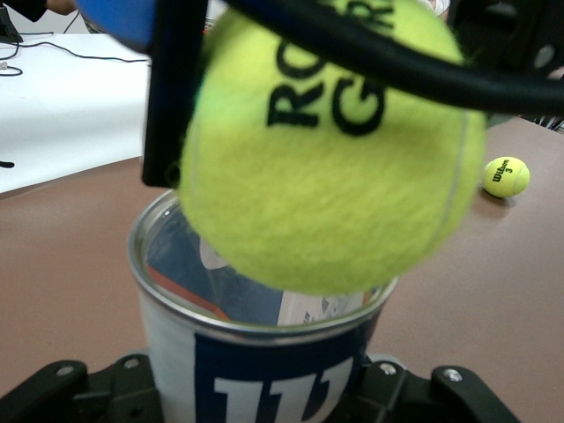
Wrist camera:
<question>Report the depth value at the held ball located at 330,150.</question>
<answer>Roughly 6.5 cm from the viewpoint.</answer>
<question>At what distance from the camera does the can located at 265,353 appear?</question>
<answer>Estimated at 7.6 cm.</answer>
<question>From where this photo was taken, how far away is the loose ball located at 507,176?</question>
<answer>The depth is 53.4 cm.</answer>
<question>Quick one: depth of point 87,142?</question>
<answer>Around 50.8 cm.</answer>
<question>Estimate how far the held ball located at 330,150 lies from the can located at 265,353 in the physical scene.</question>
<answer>approx 4.7 cm</answer>
